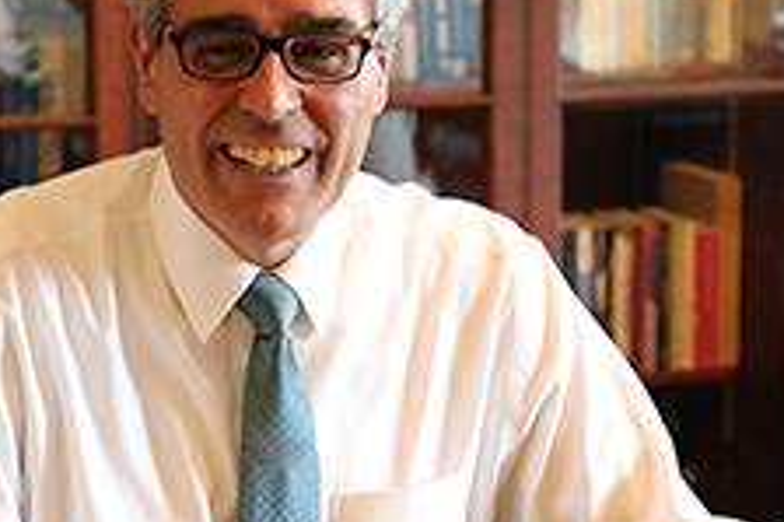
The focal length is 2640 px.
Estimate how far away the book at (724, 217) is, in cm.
389.1
